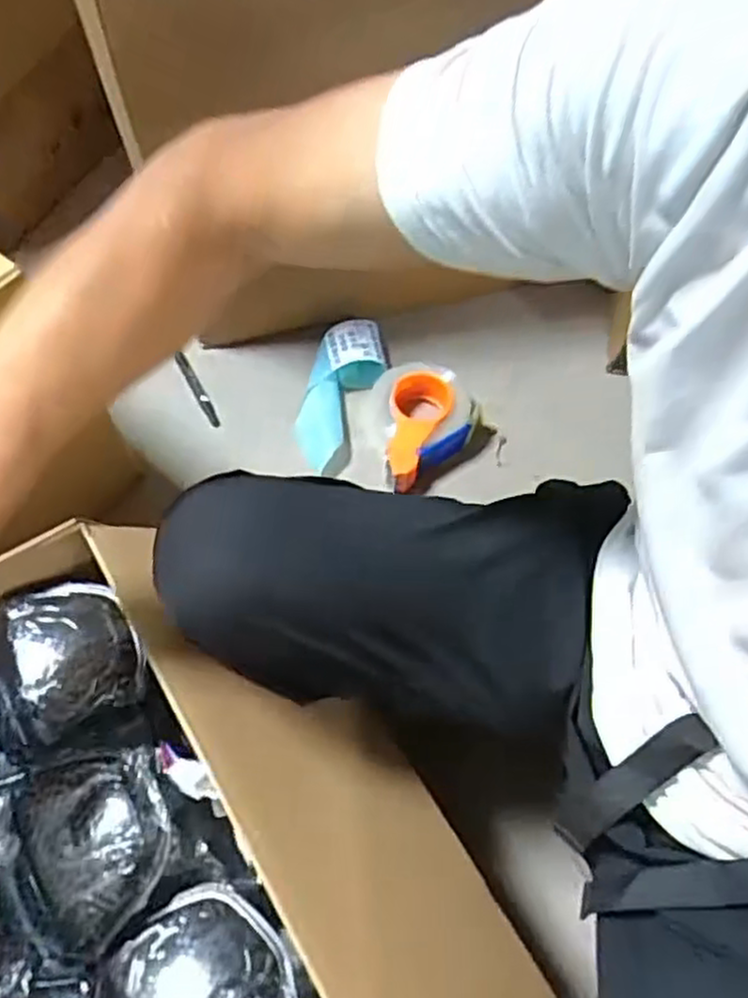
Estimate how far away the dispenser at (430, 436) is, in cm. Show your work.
Edge pixels: (386, 481), (478, 412)
Actual size ≈ 15.2 cm
Size in pixels = √((478 - 386)² + (481 - 412)²) = 115 px
Focal length ≈ 750 px
Distance = focal length · actual size / size in pixels = 750 · 15.2 / 115 = 99.1 cm
